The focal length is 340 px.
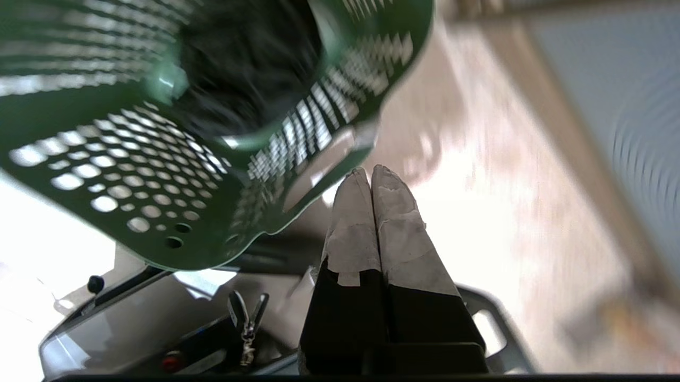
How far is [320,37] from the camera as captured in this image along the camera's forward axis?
543mm

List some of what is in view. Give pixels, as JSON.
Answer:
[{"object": "laundry basket", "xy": [160, 180]}, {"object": "clothes", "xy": [249, 64]}]

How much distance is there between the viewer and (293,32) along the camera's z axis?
528 millimetres

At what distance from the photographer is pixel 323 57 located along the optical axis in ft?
1.799
